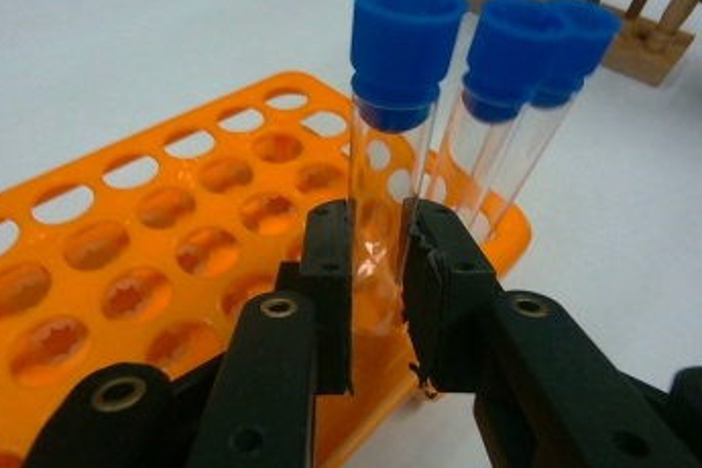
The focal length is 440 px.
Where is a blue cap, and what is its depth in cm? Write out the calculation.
Position in the image: (397, 76)
Opposite edges: (350, 53), (450, 57)
Span in the image = √((450 - 350)² + (57 - 53)²) = 100 px
Actual span ≈ 1.4 cm
Distance from the camera = focal length · actual span / span in the image = 440 · 1.4 / 100 = 6.2 cm
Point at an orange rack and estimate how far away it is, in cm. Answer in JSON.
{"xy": [94, 269], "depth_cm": 12.3}
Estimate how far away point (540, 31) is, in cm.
6.9
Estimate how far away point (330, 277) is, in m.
0.077
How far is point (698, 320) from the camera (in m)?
0.183
